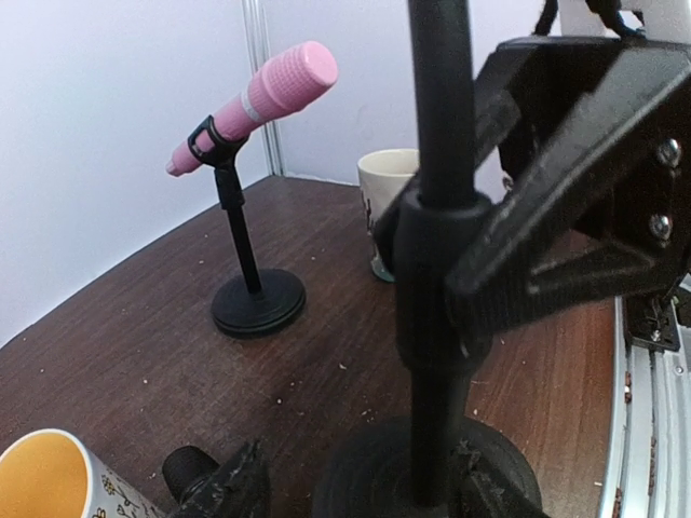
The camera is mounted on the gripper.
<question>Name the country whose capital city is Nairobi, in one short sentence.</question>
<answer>Nairobi is the capital of Kenya.</answer>
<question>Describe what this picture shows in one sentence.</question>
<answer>A black robotic gripper is holding the pole of a black stand on a dark wooden table, with a pink microphone on another stand and a couple of mugs nearby.</answer>
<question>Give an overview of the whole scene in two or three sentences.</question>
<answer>A dark brown wooden table stands against plain pale walls, with a pink microphone on a small black stand near the back. A black gripper reaches in from the right around the upright pole of a second stand with a round black base. A pale mug sits behind it, and another mug with a yellow-orange interior is partly visible at the lower left.</answer>
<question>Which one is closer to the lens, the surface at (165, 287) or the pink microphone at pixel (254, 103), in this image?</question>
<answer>the pink microphone at pixel (254, 103)</answer>
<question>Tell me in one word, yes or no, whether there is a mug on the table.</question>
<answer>Yes</answer>
